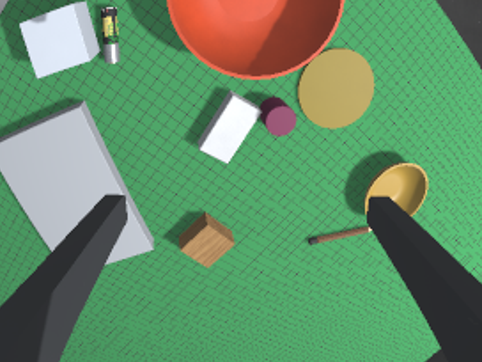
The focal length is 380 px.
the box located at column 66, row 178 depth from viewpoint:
35.1 centimetres
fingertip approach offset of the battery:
20.7 centimetres
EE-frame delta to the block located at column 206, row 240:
Left 3.6 centimetres; down 14.8 centimetres; forward 23.9 centimetres
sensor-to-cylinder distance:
35.0 centimetres
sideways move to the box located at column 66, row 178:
Left 17.3 centimetres
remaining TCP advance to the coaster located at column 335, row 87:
25.9 centimetres
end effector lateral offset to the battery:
Left 11.4 centimetres
